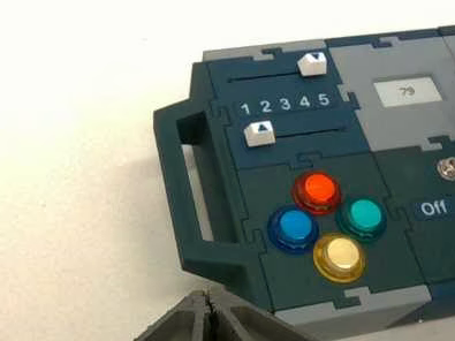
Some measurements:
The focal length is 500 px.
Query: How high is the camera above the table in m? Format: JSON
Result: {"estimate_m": 0.378}
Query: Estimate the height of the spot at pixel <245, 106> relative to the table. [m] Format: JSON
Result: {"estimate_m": 0.087}
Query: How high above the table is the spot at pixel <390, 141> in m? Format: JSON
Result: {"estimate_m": 0.087}
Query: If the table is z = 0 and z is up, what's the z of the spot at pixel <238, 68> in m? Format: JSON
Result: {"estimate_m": 0.088}
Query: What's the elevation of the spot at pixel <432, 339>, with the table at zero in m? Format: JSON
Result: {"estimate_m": 0.000}
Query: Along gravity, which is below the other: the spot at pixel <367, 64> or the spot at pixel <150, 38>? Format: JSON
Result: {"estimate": "spot at pixel <150, 38>"}
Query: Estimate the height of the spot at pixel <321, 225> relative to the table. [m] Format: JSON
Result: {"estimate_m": 0.087}
